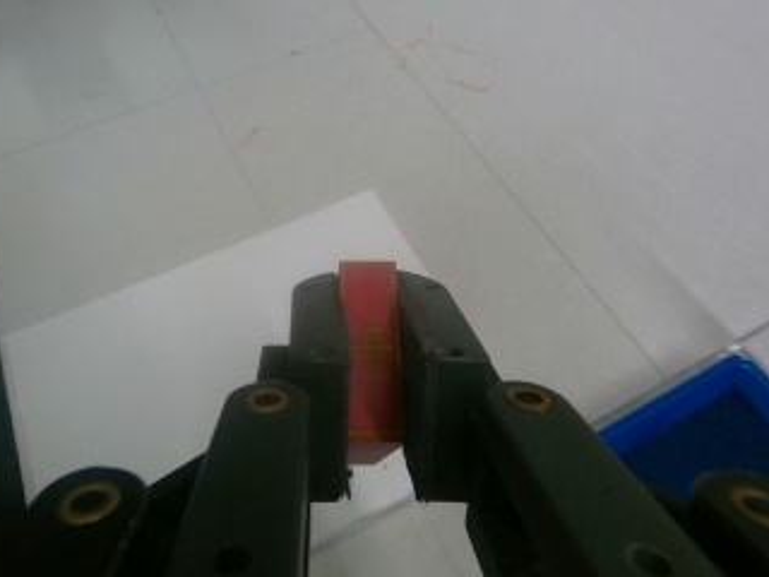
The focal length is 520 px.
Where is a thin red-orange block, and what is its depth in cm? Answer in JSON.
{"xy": [366, 280], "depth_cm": 10.2}
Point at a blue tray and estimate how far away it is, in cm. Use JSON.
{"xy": [724, 426], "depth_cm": 14.5}
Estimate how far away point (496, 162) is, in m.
0.214
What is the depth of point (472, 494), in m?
0.077
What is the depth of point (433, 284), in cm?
10.0
